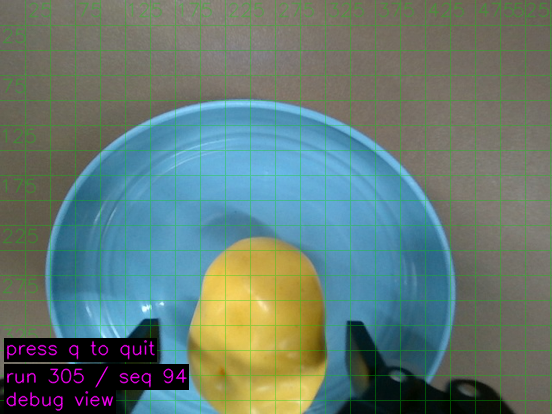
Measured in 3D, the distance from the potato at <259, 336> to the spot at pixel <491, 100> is 15.2 cm.
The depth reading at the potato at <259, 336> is 13.0 cm.
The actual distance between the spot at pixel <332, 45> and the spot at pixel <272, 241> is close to 9.5 cm.
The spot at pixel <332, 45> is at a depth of 15.4 cm.
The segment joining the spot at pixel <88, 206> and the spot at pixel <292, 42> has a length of 12.4 cm.
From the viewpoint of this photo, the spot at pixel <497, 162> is 16.4 cm away.
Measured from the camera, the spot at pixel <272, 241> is 15.0 cm away.
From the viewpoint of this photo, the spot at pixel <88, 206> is 15.8 cm away.
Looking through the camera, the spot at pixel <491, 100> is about 15.8 cm away.
